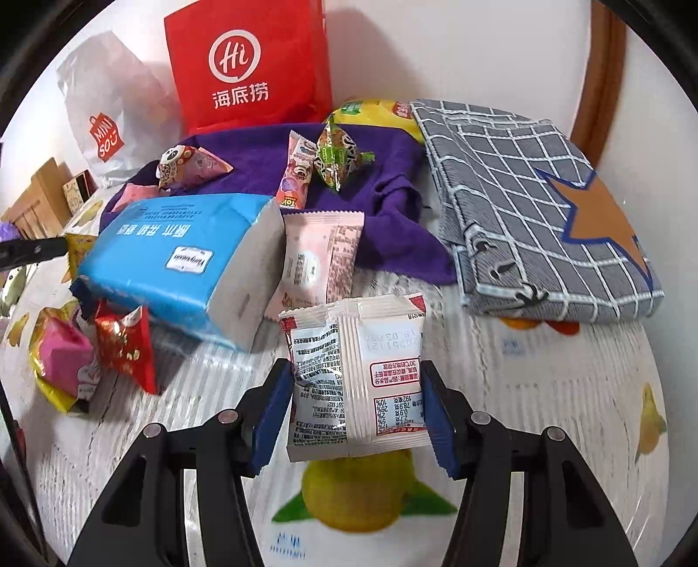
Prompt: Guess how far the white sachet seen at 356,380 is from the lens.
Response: I'd say 10.4 centimeters.

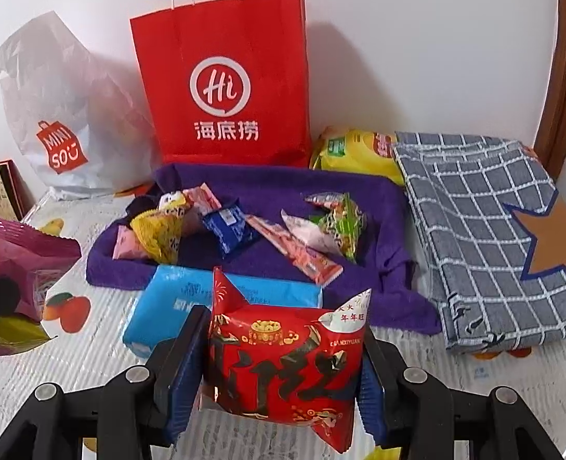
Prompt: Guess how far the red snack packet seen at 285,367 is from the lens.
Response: I'd say 8.3 centimeters.

